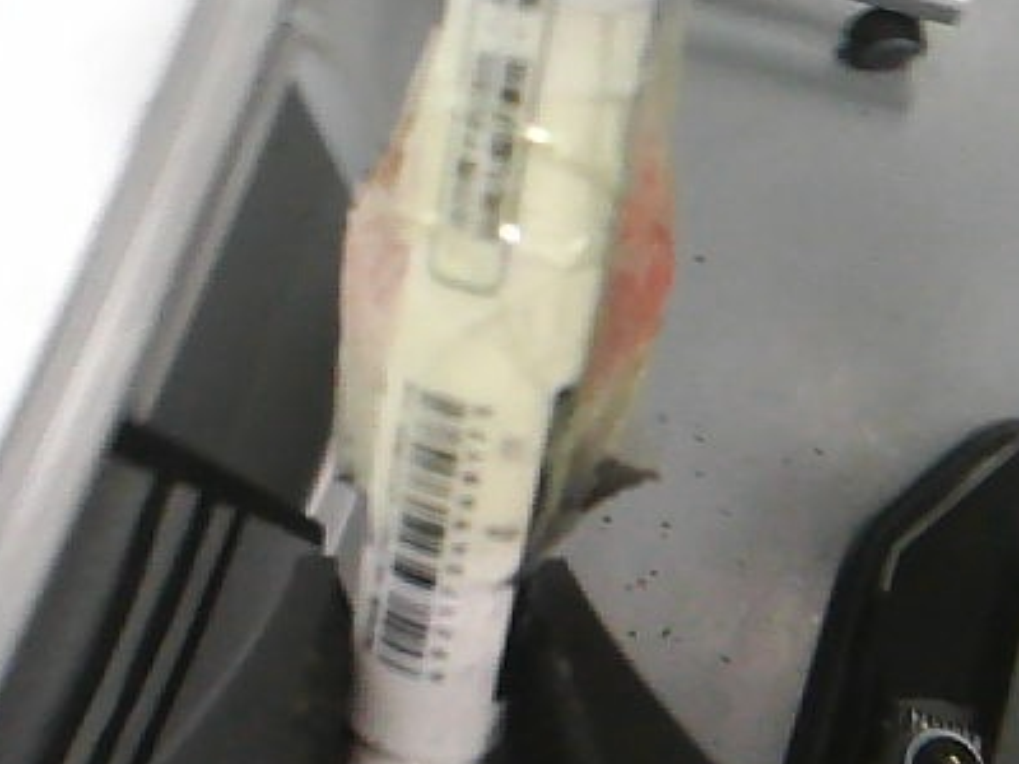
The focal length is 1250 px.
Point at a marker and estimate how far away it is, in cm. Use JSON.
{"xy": [508, 194], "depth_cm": 9.1}
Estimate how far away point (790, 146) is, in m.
1.121
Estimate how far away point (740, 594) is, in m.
1.001
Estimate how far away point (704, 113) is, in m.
1.138
